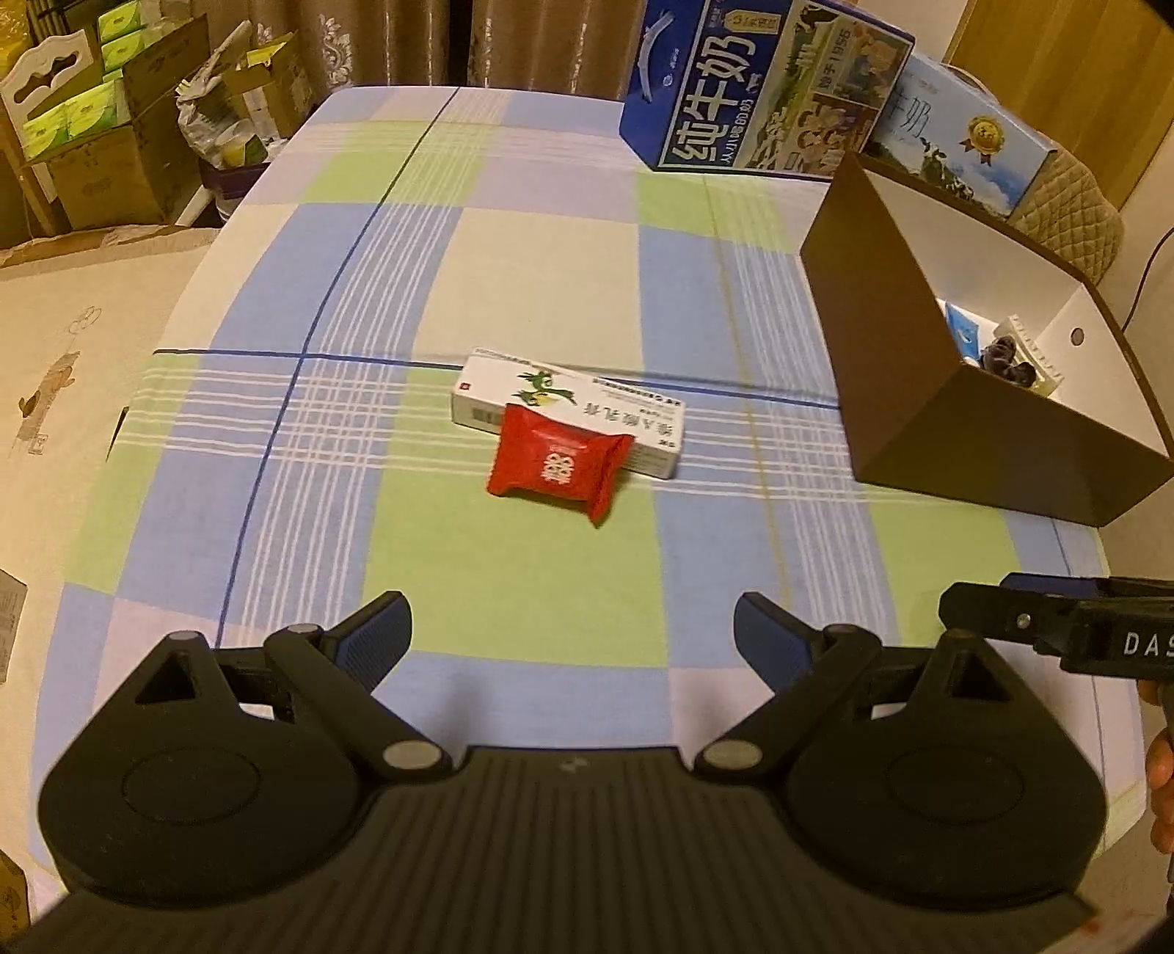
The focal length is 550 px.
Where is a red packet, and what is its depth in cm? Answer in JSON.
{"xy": [552, 459], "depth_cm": 27.3}
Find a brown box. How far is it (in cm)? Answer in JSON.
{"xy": [271, 94], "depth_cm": 72.6}
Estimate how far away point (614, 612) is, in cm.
25.8
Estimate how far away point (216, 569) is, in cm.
23.6
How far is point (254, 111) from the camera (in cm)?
74.3
